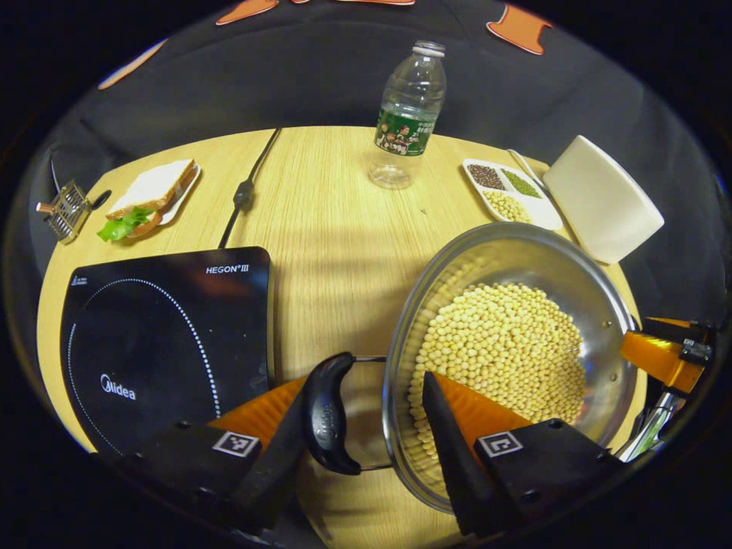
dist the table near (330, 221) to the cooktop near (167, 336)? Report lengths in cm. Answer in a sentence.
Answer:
A straight line from the table near (330, 221) to the cooktop near (167, 336) would be 19.3 cm long.
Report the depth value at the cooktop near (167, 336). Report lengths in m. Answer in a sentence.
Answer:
In camera coordinates, the cooktop near (167, 336) has a depth of 0.119 m.
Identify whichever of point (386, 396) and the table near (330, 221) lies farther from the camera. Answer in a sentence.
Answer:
Checking point (386, 396) against the table near (330, 221), the farther from the camera turns out to be the table near (330, 221).
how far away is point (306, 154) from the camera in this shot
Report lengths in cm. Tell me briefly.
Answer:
The range from the camera to point (306, 154) is 30.6 cm.
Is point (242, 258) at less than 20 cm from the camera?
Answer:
yes
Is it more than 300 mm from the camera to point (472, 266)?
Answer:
no
